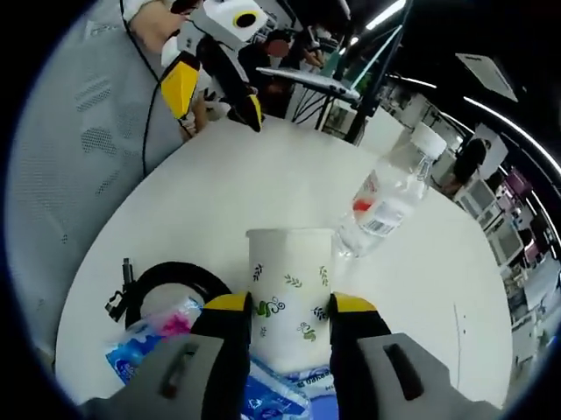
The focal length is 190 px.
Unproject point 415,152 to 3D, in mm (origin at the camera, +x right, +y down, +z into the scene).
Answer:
(109, -53, 125)

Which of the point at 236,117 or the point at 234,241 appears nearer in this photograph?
the point at 234,241

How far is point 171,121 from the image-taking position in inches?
10.37

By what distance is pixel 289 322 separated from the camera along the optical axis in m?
0.092

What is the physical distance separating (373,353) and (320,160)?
367mm

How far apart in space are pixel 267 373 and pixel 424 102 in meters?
5.793

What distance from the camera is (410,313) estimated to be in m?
0.187

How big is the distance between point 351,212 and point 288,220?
85mm

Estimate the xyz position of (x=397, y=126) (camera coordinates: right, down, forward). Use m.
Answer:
(1.137, -0.917, 1.521)

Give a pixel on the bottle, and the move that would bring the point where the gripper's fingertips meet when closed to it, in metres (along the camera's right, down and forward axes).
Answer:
(386, 197), offset (0.076, -0.071, 0.021)

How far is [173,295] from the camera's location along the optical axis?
0.454ft

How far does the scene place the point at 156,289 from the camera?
13.5cm

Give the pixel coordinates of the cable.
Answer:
(166, 279)

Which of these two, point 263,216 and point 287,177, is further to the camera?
point 287,177

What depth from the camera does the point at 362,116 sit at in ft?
1.668

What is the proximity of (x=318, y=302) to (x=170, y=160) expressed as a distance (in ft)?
0.988

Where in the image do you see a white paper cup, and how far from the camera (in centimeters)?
[290, 289], 9.3 centimeters

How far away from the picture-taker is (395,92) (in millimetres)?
3557

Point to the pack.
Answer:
(154,336)

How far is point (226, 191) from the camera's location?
0.805 ft

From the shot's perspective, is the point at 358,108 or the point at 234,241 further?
the point at 358,108
